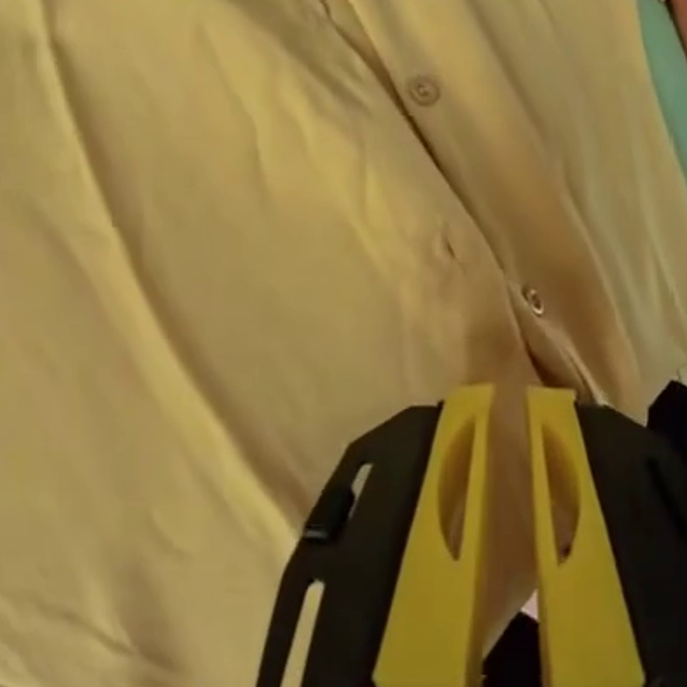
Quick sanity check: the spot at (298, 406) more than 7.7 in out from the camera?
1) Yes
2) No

2

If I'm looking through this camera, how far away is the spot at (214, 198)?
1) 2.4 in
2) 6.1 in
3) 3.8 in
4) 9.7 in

2

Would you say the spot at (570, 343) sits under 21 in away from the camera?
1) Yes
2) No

1

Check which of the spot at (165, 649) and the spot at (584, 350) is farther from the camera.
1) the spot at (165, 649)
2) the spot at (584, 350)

2

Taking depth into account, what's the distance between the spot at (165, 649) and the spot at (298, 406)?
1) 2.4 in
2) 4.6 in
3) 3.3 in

3

